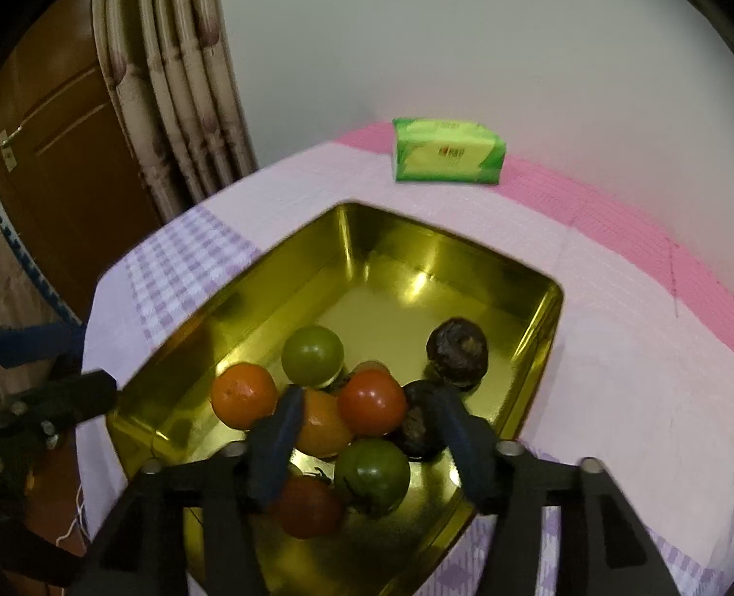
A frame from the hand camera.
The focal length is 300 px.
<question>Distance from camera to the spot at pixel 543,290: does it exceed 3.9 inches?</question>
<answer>yes</answer>
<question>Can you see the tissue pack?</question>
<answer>yes</answer>
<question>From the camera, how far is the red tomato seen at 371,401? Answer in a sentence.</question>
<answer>The red tomato seen at 371,401 has a depth from the camera of 4.7 inches.</answer>
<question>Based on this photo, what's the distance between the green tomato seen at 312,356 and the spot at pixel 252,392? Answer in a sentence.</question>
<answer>The vector from the green tomato seen at 312,356 to the spot at pixel 252,392 has a length of 1.5 inches.</answer>
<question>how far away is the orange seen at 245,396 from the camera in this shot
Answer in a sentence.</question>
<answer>The orange seen at 245,396 appears at a camera distance of 5.5 inches.</answer>
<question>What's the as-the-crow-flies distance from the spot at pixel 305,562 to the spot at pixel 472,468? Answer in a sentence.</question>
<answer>The 3D distance between the spot at pixel 305,562 and the spot at pixel 472,468 comes to 4.4 inches.</answer>
